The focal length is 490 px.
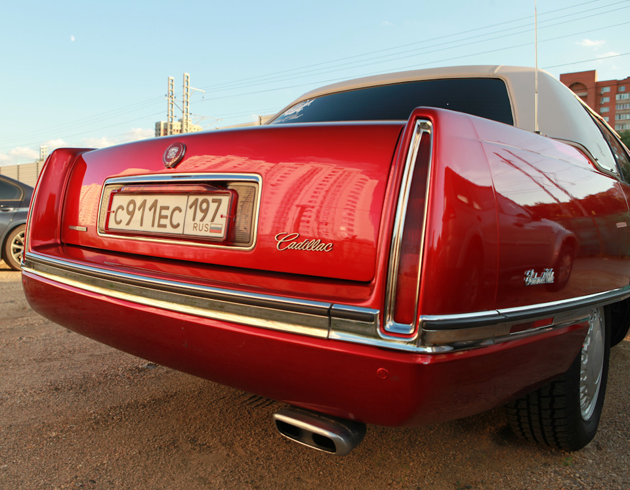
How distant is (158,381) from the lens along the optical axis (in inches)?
106

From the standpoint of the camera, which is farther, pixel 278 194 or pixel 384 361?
pixel 278 194

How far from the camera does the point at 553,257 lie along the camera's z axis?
151 cm

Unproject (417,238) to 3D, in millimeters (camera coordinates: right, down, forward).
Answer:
(251, -15, 1219)

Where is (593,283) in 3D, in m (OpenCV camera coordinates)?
(1.00, 0.14, 1.78)

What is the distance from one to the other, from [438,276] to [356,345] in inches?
10.3

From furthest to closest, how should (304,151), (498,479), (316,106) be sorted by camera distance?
(316,106), (498,479), (304,151)

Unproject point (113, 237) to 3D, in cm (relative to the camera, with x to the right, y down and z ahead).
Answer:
(-77, -3, 189)

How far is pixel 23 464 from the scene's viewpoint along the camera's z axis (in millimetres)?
1812

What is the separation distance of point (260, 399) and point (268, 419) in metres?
0.21

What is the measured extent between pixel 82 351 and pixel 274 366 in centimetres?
234

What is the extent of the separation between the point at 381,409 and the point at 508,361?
40cm

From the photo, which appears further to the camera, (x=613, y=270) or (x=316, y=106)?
(x=316, y=106)

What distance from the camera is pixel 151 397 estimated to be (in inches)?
96.8

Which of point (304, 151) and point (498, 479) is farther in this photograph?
point (498, 479)

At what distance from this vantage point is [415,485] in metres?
1.76

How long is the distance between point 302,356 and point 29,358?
8.04 ft

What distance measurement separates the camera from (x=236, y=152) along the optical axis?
1.60 m

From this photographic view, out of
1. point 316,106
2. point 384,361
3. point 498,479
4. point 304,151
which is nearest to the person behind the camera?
point 384,361

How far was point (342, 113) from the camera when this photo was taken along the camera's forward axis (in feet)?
7.86

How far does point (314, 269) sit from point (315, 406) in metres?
0.37

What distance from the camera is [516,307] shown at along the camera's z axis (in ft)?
4.44

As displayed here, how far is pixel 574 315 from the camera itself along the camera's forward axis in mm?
1631
